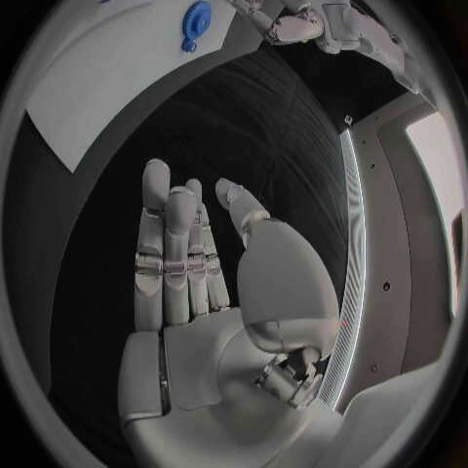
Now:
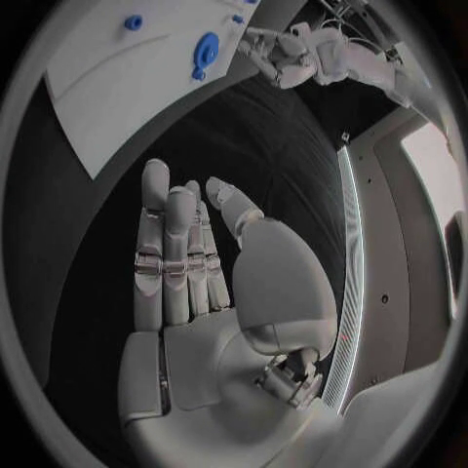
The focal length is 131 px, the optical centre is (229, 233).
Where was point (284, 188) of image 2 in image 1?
[285, 171]
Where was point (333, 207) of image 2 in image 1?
[336, 191]
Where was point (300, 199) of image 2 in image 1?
[303, 182]
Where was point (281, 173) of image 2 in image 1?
[282, 155]
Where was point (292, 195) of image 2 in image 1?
[295, 178]
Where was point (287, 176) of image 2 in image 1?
[288, 159]
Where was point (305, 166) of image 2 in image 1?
[307, 148]
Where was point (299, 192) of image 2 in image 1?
[301, 175]
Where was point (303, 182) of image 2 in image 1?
[305, 165]
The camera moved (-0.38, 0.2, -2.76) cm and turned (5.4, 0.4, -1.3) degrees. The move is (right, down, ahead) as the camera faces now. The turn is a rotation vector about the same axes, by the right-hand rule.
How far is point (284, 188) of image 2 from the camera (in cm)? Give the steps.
Same point in image 1: (285, 171)
Lens distortion: too large to triangulate
Depth ≈ 90.4 cm
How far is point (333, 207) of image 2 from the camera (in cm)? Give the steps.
Same point in image 1: (336, 191)
Lens distortion: too large to triangulate
Depth ≈ 133.5 cm
